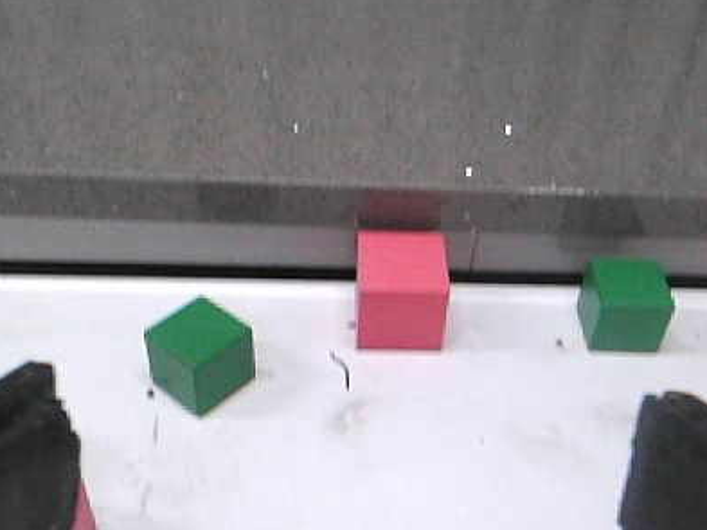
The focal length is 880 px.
Query: Could you estimate how far point x=578, y=329 is from the camera (m)?
Result: I'd say 0.630 m.
Query: How far away does point x=468, y=428 sit from the point where this was shot (m)?
Result: It's 0.562 m away.
Query: does the camera sit more than 1 m from point x=475, y=358
Result: No
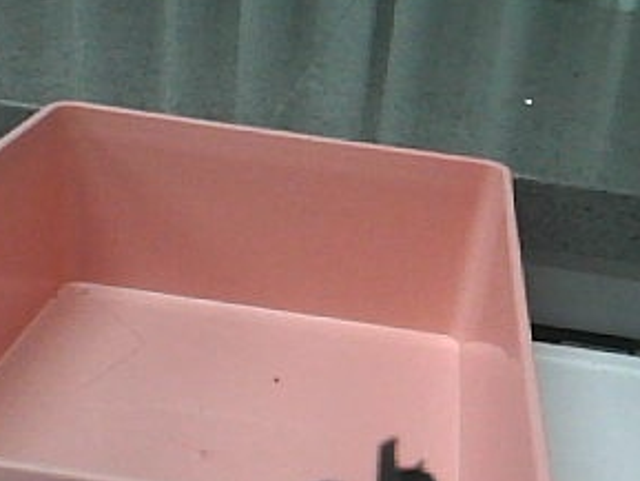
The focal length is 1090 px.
Query: Could you estimate how far point x=116, y=408 is from the camera (m)?
Result: I'd say 0.489 m.
Query: How far away does point x=568, y=198 sit from the point where this was shot (m)?
Result: It's 0.571 m away.
Query: does the camera sit more than 1.1 m from point x=162, y=189
Result: No
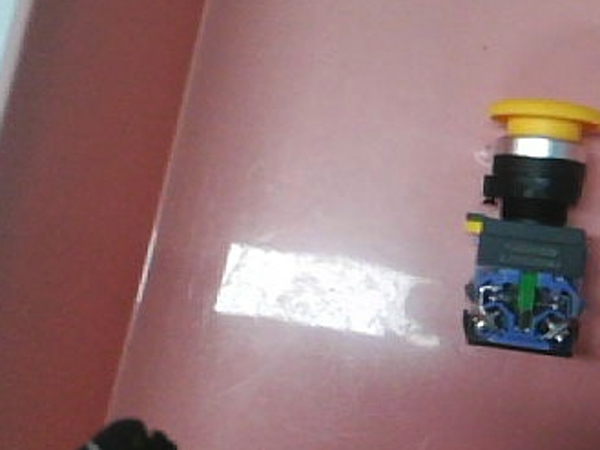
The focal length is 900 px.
Query: Could you estimate how far point x=223, y=115 is from the camera (m)?
Result: I'd say 0.315 m.
Query: How far away does point x=416, y=281 sit from the point where this was shot (m)?
Result: It's 0.297 m away.
Query: does the camera sit more than 0.23 m from point x=256, y=226
Result: Yes
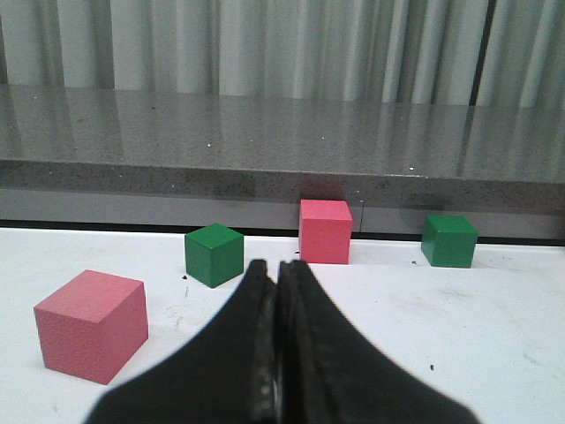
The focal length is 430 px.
Query: Could you estimate how far point x=521, y=56 is from the camera (m)?
Result: I'd say 1.134 m.
Query: How far away does point x=310, y=295 sit from the point where this was shot (m)?
Result: It's 0.100 m away.
Query: does the camera sit more than 0.5 m from point x=140, y=47
Result: Yes
